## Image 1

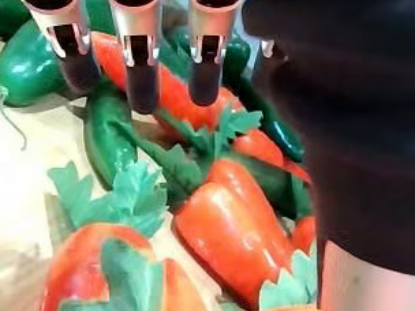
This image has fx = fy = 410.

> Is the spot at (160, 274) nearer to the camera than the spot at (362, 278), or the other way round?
The spot at (362, 278).
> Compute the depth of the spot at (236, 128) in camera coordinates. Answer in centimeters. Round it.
35 centimeters.
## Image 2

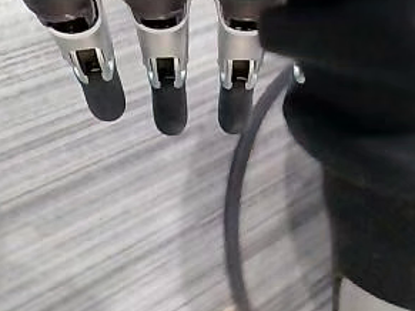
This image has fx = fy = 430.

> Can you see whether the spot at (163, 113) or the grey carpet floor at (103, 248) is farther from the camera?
The grey carpet floor at (103, 248).
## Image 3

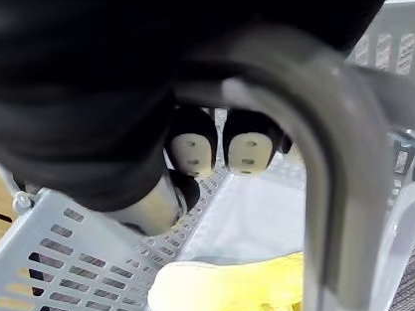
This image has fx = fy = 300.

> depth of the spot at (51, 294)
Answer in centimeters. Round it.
26 centimeters.
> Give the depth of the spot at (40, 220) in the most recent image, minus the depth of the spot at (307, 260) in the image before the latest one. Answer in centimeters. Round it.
-43 centimeters.
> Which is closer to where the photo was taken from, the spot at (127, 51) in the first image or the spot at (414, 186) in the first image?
The spot at (414, 186) in the first image.
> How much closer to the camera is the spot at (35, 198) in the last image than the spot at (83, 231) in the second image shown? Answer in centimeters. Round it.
33 centimeters.
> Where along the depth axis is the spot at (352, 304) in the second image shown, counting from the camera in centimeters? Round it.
8 centimeters.
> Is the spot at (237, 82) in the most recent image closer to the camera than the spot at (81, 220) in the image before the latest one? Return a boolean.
True
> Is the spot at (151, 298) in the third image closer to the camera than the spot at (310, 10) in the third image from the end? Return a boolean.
False
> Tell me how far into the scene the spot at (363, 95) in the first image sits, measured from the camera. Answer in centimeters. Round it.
5 centimeters.
